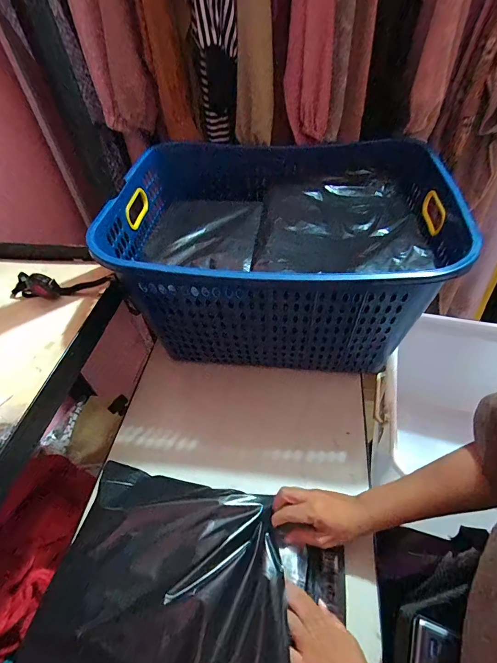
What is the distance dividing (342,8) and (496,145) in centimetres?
39.0

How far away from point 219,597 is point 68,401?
914 mm

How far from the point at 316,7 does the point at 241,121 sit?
226mm

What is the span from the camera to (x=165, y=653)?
15.34 inches

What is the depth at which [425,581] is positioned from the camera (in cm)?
41.2

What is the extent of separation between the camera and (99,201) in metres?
1.003

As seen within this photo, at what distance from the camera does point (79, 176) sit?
94.3 centimetres

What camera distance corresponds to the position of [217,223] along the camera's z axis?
615 millimetres

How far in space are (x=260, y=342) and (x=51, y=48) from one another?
742 millimetres

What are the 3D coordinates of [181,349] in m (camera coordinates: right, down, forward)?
(-0.130, 0.034, 0.659)

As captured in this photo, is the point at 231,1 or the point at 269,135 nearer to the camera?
the point at 231,1

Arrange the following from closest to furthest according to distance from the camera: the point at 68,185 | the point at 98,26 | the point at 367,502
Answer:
1. the point at 367,502
2. the point at 98,26
3. the point at 68,185

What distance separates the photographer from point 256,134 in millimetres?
756

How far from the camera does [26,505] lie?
28.44 inches

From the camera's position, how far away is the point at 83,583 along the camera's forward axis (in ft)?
1.442

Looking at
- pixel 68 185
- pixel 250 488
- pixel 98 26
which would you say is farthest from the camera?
pixel 68 185

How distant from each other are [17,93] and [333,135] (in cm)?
74.3

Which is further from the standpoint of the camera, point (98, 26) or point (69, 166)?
point (69, 166)

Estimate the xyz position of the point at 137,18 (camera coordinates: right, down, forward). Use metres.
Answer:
(-0.204, -0.577, 0.628)

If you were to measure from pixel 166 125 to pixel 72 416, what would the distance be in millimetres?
896

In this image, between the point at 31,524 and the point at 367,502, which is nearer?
the point at 367,502

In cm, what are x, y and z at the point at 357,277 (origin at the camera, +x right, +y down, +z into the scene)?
(13.8, -6.9, 43.0)

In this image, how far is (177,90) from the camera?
72.2cm
